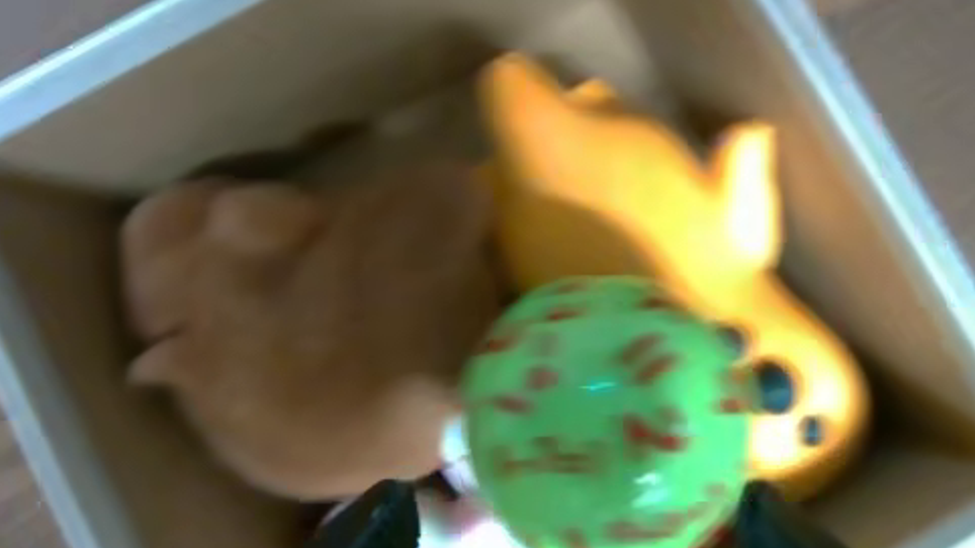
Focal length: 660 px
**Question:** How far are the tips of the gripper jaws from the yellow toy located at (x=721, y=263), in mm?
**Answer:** 96 mm

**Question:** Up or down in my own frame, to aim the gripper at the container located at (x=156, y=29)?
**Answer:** up

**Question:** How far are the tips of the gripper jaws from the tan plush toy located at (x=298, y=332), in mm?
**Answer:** 91 mm

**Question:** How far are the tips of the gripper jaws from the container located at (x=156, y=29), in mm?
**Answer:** 144 mm

